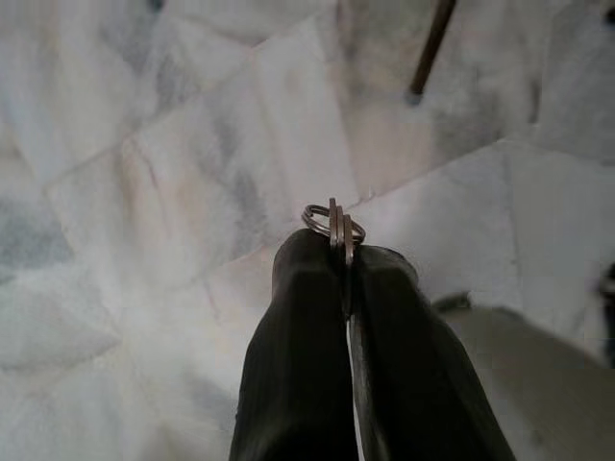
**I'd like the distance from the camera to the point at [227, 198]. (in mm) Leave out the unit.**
660

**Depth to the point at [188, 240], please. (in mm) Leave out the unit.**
666

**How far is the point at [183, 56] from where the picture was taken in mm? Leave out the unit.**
656

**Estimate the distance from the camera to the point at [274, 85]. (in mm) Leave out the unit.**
643

